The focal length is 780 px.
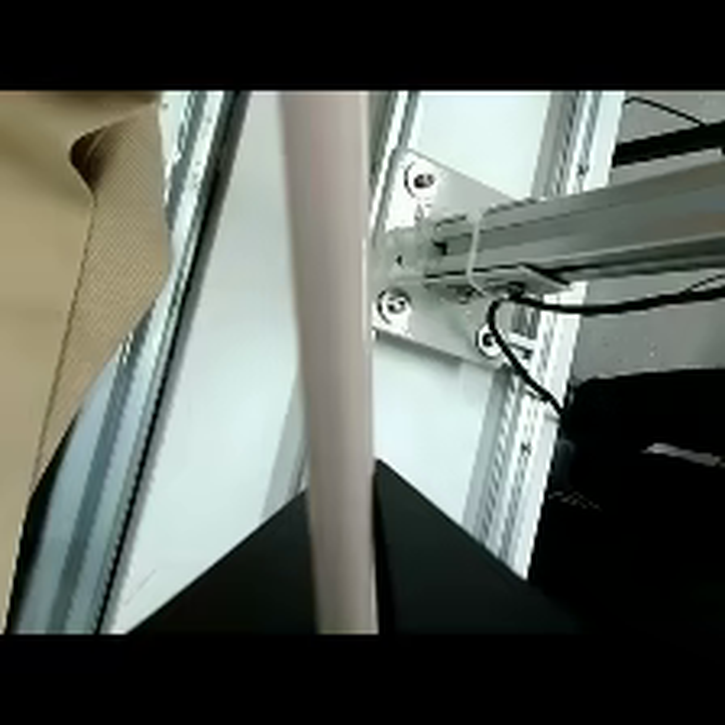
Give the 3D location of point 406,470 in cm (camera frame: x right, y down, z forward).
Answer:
(3.7, 5.3, 43.2)

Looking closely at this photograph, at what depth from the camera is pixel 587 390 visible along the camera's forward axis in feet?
4.753

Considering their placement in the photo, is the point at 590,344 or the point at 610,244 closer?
the point at 610,244

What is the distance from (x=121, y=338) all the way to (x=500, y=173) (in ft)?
0.798

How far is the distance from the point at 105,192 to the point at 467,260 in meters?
0.170

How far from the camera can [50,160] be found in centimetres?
31.2

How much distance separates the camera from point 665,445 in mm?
1329

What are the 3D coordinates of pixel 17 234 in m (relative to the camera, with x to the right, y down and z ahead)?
(-0.130, -0.057, 0.315)

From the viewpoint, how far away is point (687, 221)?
270mm

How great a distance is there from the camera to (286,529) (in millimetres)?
88

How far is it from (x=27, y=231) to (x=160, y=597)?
6.97 inches

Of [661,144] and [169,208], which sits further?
[661,144]

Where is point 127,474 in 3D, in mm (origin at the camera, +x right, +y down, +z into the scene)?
(-99, 46, 366)

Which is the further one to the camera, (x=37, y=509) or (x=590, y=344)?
(x=590, y=344)

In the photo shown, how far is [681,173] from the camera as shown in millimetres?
274

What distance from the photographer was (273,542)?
8.5 centimetres

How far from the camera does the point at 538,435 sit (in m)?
0.469

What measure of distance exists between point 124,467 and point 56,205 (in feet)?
0.403

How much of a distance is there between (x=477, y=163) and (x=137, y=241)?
0.685ft

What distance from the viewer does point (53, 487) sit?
0.352 metres

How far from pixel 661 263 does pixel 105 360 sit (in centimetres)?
23.3
